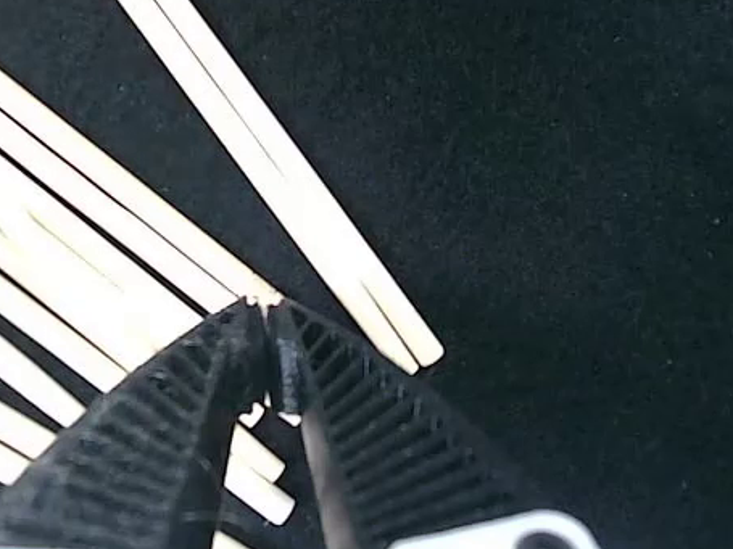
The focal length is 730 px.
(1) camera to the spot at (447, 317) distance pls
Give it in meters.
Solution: approx. 0.153 m
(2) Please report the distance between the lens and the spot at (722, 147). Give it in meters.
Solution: approx. 0.160 m
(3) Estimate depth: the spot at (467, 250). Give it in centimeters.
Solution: approx. 15.4 cm
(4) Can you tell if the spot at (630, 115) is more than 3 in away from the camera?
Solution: yes
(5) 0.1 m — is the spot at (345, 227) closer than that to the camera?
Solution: no
